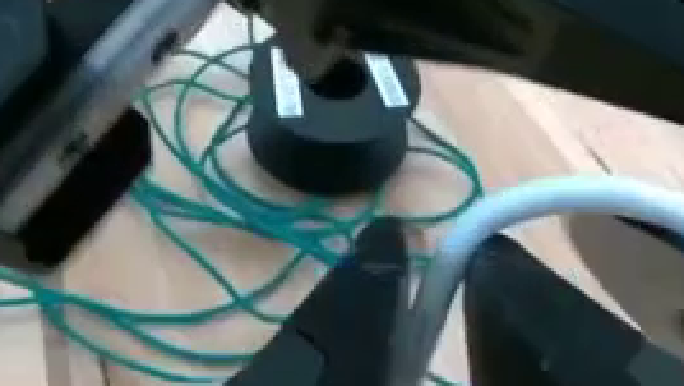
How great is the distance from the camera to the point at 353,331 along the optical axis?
0.247 feet

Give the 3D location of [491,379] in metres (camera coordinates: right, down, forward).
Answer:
(0.016, 0.020, 0.089)

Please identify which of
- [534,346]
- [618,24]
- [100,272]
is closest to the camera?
[534,346]

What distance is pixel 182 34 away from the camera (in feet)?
0.41

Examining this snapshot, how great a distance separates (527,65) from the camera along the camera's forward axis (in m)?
0.13

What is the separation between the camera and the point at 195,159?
1.134 ft

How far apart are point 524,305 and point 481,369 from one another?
0.01 metres

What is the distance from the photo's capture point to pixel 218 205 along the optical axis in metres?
0.33

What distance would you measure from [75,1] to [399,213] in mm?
224

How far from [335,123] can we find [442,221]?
5.9 cm

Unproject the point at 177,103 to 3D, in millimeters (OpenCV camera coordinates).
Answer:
(-73, -40, 368)

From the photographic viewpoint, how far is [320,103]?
314mm

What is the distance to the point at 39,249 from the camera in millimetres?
135

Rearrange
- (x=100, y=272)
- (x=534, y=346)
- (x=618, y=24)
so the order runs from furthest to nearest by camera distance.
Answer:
1. (x=100, y=272)
2. (x=618, y=24)
3. (x=534, y=346)

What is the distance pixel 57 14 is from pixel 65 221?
0.04 metres

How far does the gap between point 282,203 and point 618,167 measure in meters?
0.15

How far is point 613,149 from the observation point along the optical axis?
1.186ft

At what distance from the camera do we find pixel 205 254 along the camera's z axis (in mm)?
312

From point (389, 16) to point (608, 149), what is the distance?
250 millimetres

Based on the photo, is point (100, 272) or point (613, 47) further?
point (100, 272)

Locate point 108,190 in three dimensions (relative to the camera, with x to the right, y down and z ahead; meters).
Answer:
(-0.040, -0.001, 0.145)

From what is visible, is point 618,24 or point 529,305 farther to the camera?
point 618,24
